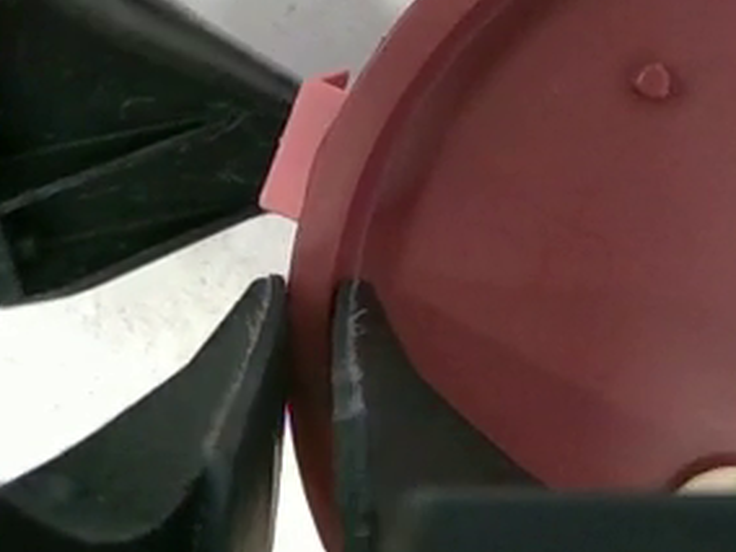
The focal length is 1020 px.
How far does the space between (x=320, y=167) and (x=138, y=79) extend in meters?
0.071

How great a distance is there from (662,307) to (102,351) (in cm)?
20.5

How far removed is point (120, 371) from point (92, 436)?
8.73 inches

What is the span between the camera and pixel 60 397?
311 millimetres

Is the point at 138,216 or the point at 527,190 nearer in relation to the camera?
the point at 527,190

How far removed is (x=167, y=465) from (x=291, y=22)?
0.689 feet

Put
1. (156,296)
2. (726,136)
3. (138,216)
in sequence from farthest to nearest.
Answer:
(156,296) → (138,216) → (726,136)

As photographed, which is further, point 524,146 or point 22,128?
point 22,128

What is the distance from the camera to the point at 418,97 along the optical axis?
0.449 ft

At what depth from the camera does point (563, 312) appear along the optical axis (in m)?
0.143

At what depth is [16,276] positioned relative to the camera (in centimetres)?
19.8

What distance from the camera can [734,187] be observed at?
0.135m

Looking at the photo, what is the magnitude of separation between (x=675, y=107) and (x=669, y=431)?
44 mm

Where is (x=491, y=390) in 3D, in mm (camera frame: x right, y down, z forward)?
(17, 16, 146)

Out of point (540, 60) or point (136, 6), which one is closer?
point (540, 60)

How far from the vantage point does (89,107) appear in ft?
0.633

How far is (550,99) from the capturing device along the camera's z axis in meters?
0.138

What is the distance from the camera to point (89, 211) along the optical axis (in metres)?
0.205

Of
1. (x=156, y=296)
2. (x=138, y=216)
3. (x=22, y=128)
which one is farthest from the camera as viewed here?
(x=156, y=296)

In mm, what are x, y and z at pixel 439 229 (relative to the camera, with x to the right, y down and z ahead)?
(10, -7, 145)

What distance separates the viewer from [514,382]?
0.145 metres

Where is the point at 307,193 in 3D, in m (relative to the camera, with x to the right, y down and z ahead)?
(-0.008, -0.012, 0.140)
